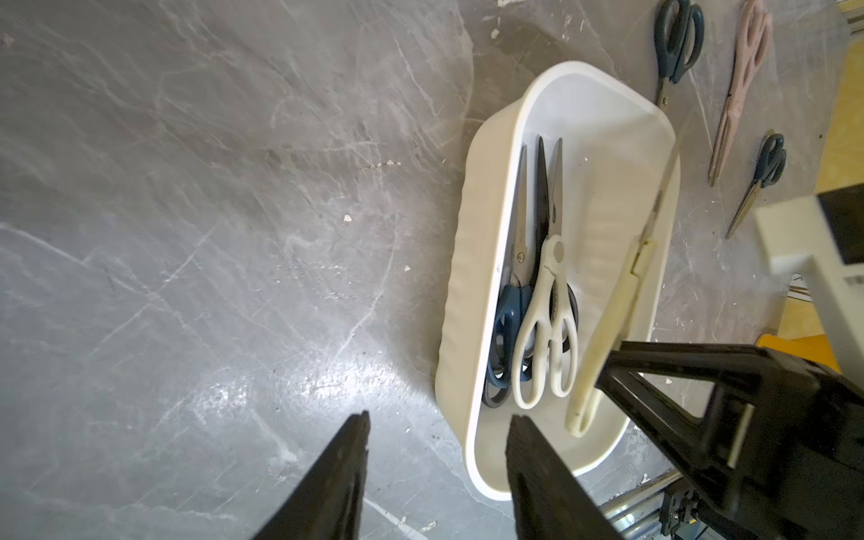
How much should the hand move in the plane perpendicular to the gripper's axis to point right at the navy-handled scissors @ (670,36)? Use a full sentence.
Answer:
The move is 233 millimetres to the right and 139 millimetres up.
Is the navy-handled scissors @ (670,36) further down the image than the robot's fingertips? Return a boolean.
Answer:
False.
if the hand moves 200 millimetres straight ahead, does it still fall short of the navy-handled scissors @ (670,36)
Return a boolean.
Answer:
True
